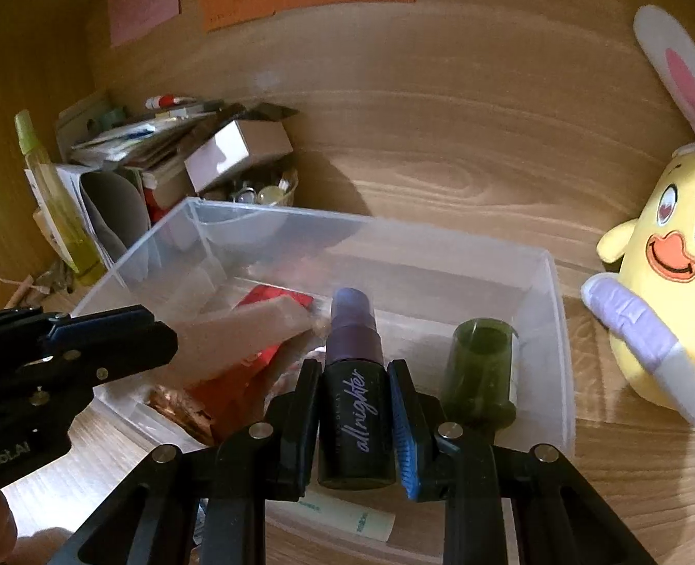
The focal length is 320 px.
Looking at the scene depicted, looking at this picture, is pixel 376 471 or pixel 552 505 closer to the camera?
pixel 552 505

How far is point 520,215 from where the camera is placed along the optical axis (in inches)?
9.58

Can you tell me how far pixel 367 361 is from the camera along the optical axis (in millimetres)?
110

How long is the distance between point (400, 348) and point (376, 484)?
12.3cm

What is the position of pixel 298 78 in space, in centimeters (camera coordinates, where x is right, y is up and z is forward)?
(-4.3, 17.9, 23.7)

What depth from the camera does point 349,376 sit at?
0.10 m

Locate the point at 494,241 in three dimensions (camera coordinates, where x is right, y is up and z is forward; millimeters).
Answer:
(82, 23, 164)

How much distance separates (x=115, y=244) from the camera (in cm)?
23.5

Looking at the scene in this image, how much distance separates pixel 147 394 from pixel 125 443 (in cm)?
5.4

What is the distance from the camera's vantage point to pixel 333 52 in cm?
21.1

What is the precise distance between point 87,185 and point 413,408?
28.2 cm

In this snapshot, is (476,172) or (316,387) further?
(476,172)

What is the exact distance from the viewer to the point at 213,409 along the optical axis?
14.9 centimetres

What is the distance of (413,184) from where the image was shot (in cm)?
26.8

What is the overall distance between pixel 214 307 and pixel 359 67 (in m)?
0.23

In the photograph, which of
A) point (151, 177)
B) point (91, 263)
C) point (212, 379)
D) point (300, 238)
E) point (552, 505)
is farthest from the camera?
point (91, 263)

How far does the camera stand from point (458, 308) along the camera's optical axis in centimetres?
20.1

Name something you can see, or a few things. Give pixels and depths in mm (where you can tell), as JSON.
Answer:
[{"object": "clear plastic bin", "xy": [561, 341]}, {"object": "dark purple spray bottle", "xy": [353, 388], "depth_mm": 101}, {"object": "dark green cup", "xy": [480, 367], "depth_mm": 146}]
